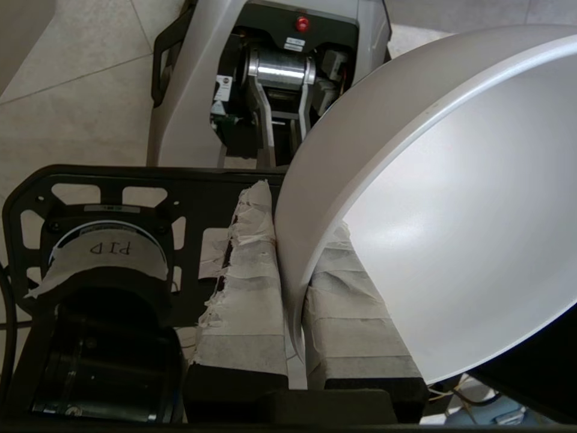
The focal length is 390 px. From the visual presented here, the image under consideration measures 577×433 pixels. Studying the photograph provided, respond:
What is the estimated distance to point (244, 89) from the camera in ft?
2.936

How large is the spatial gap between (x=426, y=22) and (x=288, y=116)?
0.545 metres

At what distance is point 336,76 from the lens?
0.965 m

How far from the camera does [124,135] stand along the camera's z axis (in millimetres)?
1067

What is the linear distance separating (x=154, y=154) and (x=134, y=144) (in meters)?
0.227

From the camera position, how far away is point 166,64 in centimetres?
78.9

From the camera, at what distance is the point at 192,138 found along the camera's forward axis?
89.0 cm

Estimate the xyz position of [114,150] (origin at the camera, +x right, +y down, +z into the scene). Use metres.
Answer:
(-0.506, -0.192, 1.085)

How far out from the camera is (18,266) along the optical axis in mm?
297

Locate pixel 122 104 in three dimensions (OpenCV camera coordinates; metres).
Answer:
(-0.448, -0.300, 1.012)

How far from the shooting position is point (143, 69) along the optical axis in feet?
3.184

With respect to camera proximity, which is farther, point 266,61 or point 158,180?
point 266,61

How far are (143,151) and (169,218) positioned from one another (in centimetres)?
89.7

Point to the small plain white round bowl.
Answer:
[466, 198]

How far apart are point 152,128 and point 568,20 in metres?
1.251

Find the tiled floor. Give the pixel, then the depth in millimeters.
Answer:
(64,102), 965 millimeters

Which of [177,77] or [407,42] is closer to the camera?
[177,77]

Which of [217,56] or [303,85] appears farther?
[303,85]

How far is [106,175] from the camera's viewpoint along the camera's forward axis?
279mm
